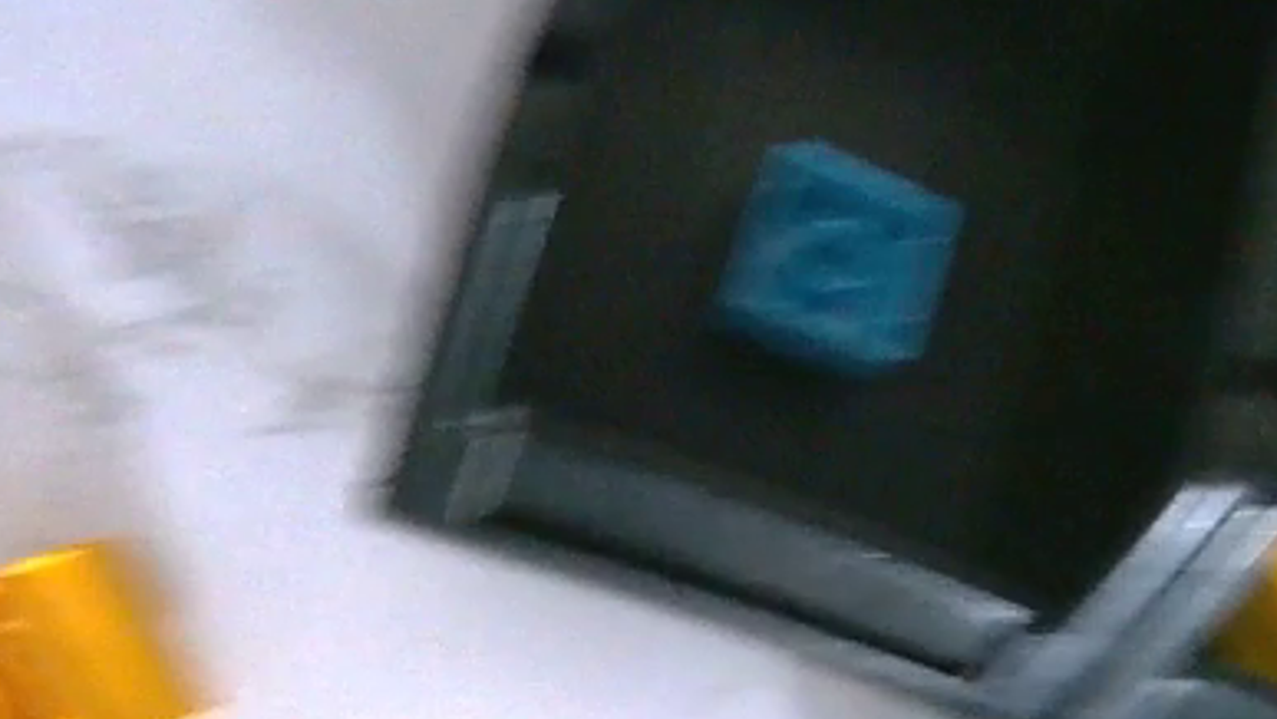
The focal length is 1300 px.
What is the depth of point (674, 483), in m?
0.200
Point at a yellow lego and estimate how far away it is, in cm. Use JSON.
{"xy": [8, 681], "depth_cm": 18.6}
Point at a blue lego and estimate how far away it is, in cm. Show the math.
Position in the image: (836, 275)
Endpoints: (807, 361), (872, 167)
Span in pixels = √((872 − 807)² + (361 − 167)²) = 205 px
Real span ≈ 3.7 cm
Depth = focal length × real span ÷ span in pixels = 1300 × 3.7 ÷ 205 = 23.5 cm
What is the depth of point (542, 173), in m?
0.164
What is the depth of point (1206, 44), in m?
0.237
